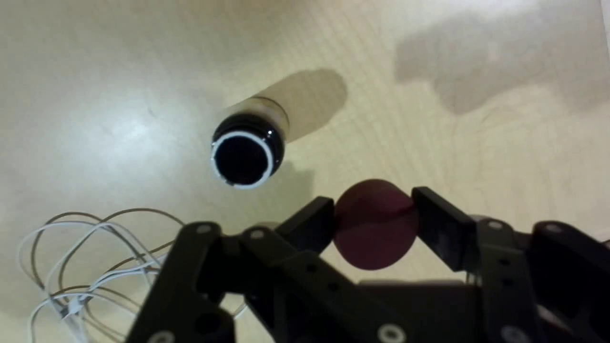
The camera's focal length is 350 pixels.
A person stands across from the camera looking straight at it. To that person, is the bottle @ x=261, y=126 on the left or right side of the pinched lid? Answer in JSON.
Answer: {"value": "right"}
Consider two statements: the bottle @ x=261, y=126 is to the right of the pinched lid, and the bottle @ x=261, y=126 is to the left of the pinched lid. Which statement fails, the first claim or the second claim? Answer in JSON.
Answer: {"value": "the first claim"}
